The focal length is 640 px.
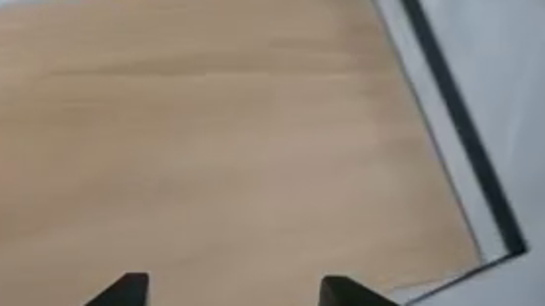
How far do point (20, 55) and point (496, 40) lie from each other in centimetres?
43.9

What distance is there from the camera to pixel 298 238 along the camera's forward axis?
1.042ft

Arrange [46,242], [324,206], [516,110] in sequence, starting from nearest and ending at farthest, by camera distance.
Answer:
1. [46,242]
2. [324,206]
3. [516,110]

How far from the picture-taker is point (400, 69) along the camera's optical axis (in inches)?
14.89

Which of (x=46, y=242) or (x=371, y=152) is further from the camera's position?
(x=371, y=152)

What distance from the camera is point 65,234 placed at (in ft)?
0.950

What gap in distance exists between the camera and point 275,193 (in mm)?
325

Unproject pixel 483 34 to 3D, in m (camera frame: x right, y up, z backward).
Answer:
(0.185, 0.105, -0.608)

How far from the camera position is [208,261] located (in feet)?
0.989

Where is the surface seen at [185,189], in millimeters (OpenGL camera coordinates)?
(-44, -18, -314)

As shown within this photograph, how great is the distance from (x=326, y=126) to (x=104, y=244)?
0.134 meters

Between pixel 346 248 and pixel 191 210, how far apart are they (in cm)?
7.9

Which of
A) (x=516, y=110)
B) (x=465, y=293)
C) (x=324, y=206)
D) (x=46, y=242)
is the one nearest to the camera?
(x=46, y=242)

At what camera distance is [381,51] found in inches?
14.97

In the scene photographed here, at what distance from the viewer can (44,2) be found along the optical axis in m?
0.341

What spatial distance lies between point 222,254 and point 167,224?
1.19 inches

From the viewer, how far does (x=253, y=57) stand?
0.358m

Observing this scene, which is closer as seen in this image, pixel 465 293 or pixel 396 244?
pixel 396 244

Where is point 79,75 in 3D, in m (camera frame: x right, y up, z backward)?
(-0.102, 0.041, -0.327)

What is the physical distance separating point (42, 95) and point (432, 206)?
0.210m

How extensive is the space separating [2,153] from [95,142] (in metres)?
0.046

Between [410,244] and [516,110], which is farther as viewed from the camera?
[516,110]

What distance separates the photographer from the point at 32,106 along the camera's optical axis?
1.027 ft
